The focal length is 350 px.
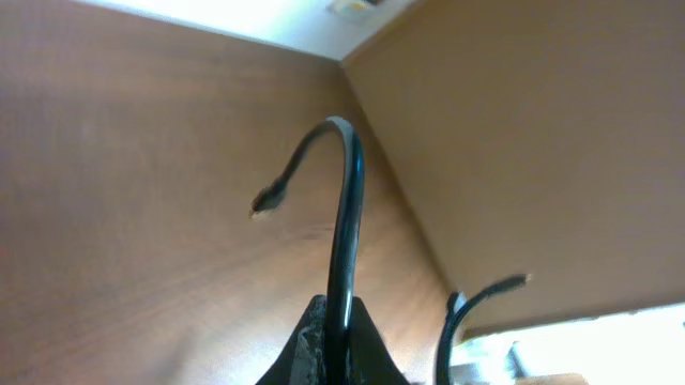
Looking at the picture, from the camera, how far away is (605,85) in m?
0.712

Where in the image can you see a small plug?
(264, 200)

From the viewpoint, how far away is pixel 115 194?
0.380 m

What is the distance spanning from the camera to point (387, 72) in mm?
938

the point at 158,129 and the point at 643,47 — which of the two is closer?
the point at 158,129

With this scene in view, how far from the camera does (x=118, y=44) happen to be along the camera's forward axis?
0.460m

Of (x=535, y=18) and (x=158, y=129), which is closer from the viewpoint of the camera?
(x=158, y=129)

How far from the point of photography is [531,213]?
2.675 ft

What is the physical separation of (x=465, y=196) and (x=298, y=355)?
884 millimetres

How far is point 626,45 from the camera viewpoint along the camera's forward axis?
687 mm

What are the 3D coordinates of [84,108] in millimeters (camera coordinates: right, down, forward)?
(-295, -97, 392)

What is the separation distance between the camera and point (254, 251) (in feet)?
1.612

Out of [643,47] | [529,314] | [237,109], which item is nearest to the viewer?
[237,109]

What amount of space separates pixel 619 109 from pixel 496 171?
266 millimetres

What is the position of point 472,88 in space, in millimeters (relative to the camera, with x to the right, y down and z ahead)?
(313, -255, 839)

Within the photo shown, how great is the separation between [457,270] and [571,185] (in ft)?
1.118

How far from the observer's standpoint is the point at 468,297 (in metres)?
0.924

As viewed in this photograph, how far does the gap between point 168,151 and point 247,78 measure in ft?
0.816
